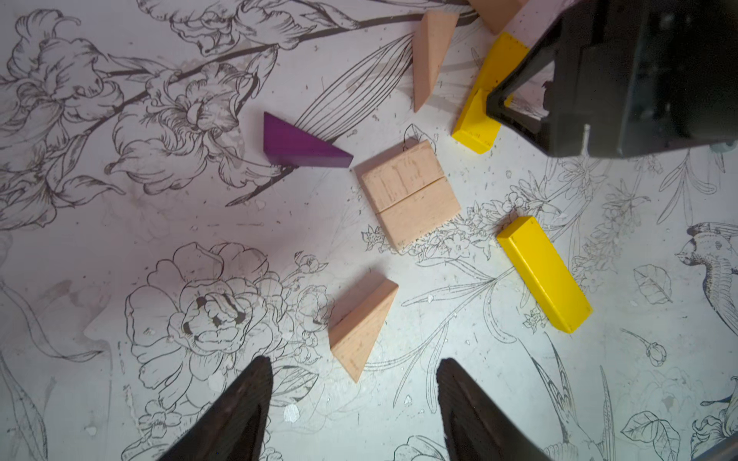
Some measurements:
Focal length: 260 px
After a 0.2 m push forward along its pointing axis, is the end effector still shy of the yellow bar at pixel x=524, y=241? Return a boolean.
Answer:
False
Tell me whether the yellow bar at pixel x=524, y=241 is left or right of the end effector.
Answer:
Pretty sure it's right.
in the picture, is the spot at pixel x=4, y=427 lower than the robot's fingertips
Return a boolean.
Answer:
True.
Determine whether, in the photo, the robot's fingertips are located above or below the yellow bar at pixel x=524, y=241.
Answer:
In the photo, the robot's fingertips are below the yellow bar at pixel x=524, y=241.
